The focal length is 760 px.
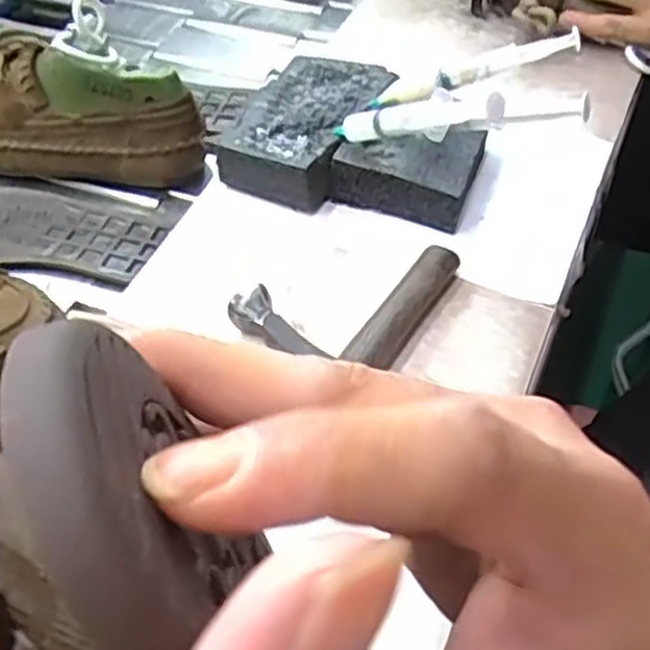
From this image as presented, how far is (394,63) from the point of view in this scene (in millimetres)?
672

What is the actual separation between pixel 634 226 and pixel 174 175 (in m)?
0.54

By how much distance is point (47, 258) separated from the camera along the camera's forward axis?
576 millimetres

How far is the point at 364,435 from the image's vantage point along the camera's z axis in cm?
11.3

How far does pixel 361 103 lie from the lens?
54.2 centimetres

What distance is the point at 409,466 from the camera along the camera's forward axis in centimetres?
11.2

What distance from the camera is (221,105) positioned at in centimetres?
69.8

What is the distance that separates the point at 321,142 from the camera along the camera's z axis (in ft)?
1.68

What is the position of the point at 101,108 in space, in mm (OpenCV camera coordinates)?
(-169, -162, 606)

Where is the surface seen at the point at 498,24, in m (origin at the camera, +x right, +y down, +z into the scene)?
(0.146, -0.249, 0.662)

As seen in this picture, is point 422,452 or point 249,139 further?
point 249,139

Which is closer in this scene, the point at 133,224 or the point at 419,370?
the point at 419,370

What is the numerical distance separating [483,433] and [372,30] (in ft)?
2.06

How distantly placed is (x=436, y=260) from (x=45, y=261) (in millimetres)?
296

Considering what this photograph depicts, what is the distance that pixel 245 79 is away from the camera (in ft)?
2.46

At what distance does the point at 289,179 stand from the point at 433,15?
0.27 m

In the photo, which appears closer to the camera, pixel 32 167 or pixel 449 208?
pixel 449 208

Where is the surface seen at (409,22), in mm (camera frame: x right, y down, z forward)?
(73, -256, 678)

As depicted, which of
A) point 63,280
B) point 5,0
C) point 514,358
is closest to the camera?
point 514,358

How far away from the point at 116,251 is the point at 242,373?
1.483 ft

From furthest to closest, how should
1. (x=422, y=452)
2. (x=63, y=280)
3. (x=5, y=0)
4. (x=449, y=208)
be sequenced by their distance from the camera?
(x=5, y=0)
(x=63, y=280)
(x=449, y=208)
(x=422, y=452)

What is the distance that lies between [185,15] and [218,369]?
2.507 feet

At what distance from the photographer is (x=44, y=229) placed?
60.4 cm
